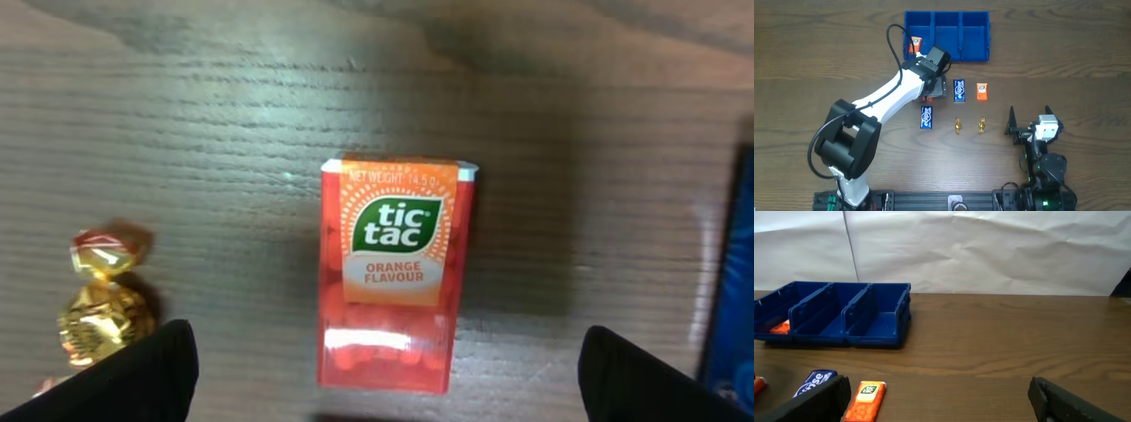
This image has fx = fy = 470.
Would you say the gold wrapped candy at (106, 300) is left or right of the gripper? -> It's left for the gold wrapped candy at (106, 300).
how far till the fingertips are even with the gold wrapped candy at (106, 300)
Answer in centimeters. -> Something like 2.3 cm.
